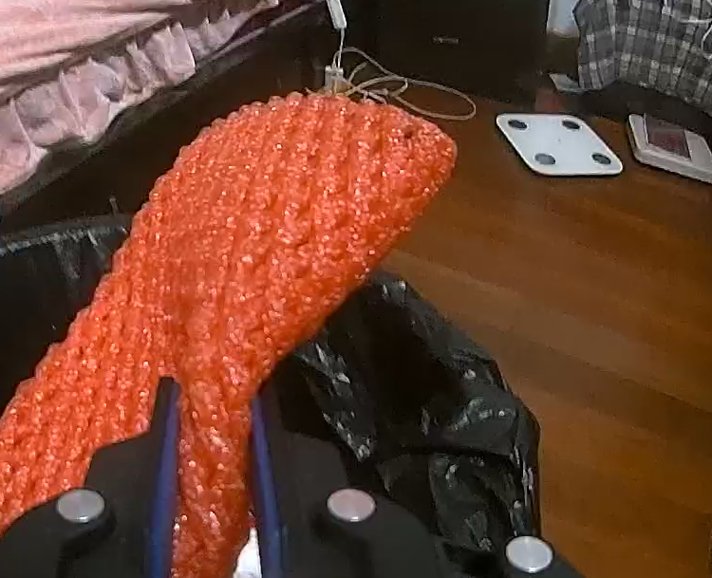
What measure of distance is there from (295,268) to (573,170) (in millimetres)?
1408

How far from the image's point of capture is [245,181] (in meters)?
0.131

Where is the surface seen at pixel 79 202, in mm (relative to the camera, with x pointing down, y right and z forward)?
(-146, -464, 897)

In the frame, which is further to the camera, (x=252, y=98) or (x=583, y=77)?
(x=583, y=77)

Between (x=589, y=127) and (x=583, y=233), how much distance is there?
500mm

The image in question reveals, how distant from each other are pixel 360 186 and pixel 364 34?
169.3cm

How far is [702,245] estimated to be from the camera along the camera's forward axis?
3.974 feet

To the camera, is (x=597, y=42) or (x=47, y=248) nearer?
(x=47, y=248)

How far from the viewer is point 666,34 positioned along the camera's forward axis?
4.505ft

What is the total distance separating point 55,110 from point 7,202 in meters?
0.181

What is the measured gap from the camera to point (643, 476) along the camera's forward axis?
79.7 cm

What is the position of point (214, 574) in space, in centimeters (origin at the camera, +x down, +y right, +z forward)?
(5.6, -2.5, 10.2)

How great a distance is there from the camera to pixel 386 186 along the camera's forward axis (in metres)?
0.121

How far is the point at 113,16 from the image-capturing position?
2.814ft

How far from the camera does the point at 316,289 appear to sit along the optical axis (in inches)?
4.43

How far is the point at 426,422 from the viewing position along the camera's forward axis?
0.247m

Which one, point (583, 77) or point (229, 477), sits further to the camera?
point (583, 77)
